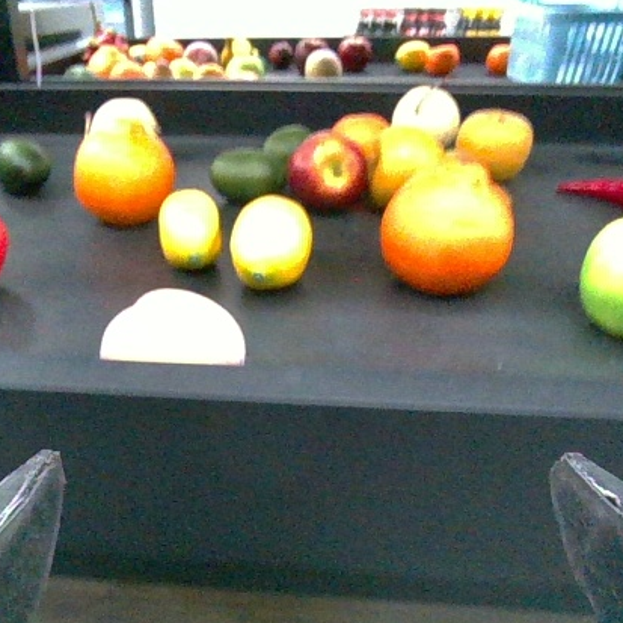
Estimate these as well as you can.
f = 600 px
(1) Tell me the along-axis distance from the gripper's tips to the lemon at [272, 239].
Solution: Approx. 36.1 centimeters.
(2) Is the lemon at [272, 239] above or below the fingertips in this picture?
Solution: Above.
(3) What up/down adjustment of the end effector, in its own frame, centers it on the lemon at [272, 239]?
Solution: 9.3 centimeters down.
